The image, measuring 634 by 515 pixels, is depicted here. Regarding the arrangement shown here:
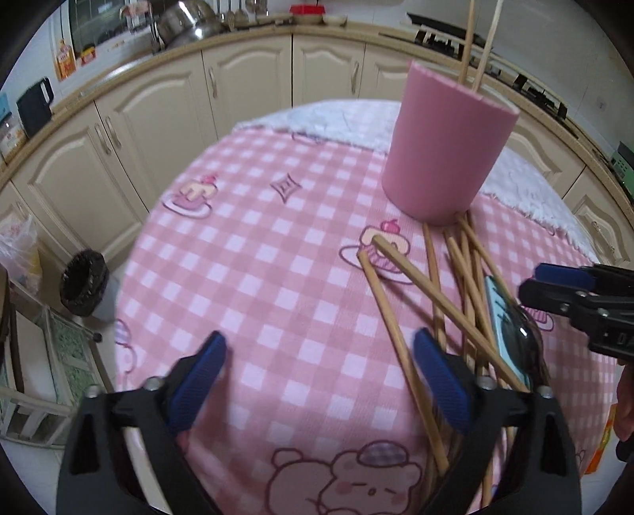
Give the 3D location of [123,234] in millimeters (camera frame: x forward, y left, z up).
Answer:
(843, 894, 140)

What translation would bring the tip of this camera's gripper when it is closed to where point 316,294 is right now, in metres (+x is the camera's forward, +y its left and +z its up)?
(0.012, 0.002, 0.017)

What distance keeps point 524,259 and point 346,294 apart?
176mm

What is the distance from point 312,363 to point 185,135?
3.401 feet

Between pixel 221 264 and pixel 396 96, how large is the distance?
0.858 m

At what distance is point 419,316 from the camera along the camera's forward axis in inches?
5.46

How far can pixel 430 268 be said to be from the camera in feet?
0.506

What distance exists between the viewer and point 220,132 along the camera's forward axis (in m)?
0.908

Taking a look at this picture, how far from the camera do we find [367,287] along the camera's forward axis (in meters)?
0.147

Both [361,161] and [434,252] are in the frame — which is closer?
[434,252]

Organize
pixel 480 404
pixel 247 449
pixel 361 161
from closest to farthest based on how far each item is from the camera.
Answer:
1. pixel 480 404
2. pixel 247 449
3. pixel 361 161

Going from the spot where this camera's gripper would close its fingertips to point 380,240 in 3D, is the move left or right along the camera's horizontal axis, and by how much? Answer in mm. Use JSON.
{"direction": "right", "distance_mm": 35}

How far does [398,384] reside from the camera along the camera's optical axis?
117 mm

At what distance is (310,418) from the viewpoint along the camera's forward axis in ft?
0.348

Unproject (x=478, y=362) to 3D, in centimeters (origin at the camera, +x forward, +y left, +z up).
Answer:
(11.6, -9.6, -5.9)

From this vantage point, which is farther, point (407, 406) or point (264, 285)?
point (264, 285)

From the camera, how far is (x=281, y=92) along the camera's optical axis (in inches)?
37.99

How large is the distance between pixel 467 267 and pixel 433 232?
42mm

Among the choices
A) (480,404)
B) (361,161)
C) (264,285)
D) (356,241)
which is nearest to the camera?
(480,404)

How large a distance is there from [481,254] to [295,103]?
122.8cm

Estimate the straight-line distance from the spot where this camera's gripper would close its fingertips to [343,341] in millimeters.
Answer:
15

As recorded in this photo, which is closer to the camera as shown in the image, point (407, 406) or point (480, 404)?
point (480, 404)

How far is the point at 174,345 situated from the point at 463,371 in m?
0.146

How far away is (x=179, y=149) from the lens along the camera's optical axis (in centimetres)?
81.1

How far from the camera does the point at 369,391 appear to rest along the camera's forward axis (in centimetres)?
11.5

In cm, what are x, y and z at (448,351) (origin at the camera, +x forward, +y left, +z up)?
(12.6, -7.8, -5.2)

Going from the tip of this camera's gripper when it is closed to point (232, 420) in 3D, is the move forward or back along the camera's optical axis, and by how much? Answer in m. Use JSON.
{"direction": "back", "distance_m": 0.029}
